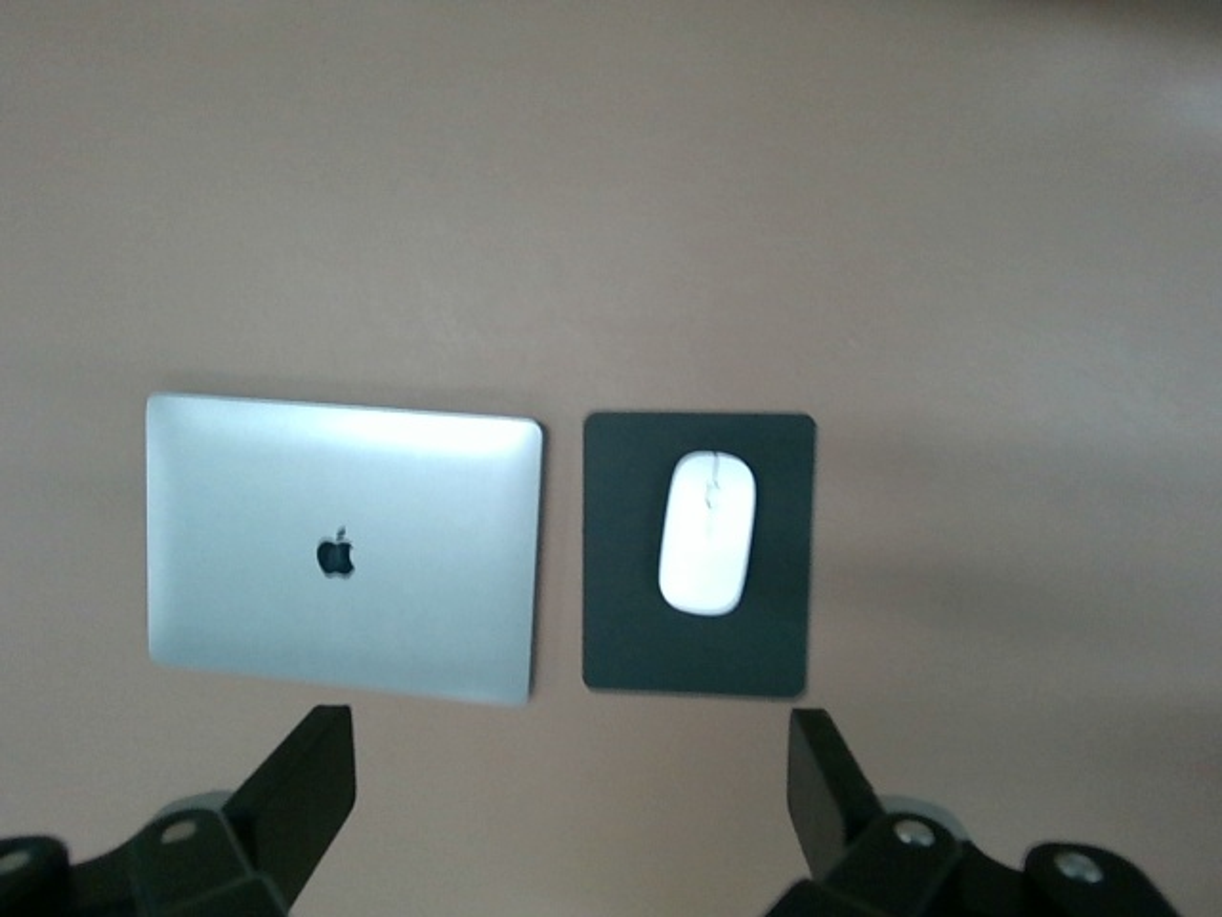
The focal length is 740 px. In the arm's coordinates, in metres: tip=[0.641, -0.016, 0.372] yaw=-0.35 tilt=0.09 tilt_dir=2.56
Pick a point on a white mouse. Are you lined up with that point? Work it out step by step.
White mouse: pixel (711, 507)
Going straight down, the gripper lands at: (650, 517)
Gap right in the picture ≈ 0.043 m
Gap up in the picture ≈ 0.009 m
Picture right, in the arm's axes = (cos(yaw), sin(yaw)) = (cos(-0.35), sin(-0.35)) = (0.939, -0.343)
Picture up, in the arm's axes = (-sin(yaw), cos(yaw)) = (0.343, 0.939)
Move = gap right × picture right + gap up × picture up = 0.043 × (0.939, -0.343) + 0.009 × (0.343, 0.939) = (0.043, -0.006) m
Target = tip + move = (0.641, -0.016) + (0.043, -0.006) = (0.684, -0.022) m
Length of the move = √(0.043² + (-0.006)²) = 0.043 m
Lined up (within 0.02 m)? 0.043 ≥ 0.02, so no
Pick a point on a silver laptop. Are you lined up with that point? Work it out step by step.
Silver laptop: pixel (337, 545)
Going straight down, the gripper lands at: (650, 517)
Gap right in the picture ≈ -0.233 m
Gap up in the picture ≈ -0.017 m
Picture right, in the arm's axes = (cos(yaw), sin(yaw)) = (cos(-0.35), sin(-0.35)) = (0.939, -0.343)
Picture up, in the arm's axes = (-sin(yaw), cos(yaw)) = (0.343, 0.939)
Move = gap right × picture right + gap up × picture up = -0.233 × (0.939, -0.343) + (-0.017) × (0.343, 0.939) = (-0.225, 0.064) m
Target = tip + move = (0.641, -0.016) + (-0.225, 0.064) = (0.416, 0.048) m
Length of the move = √((-0.225)² + 0.064²) = 0.234 m
Lined up (within 0.02 m)? 0.234 ≥ 0.02, so no
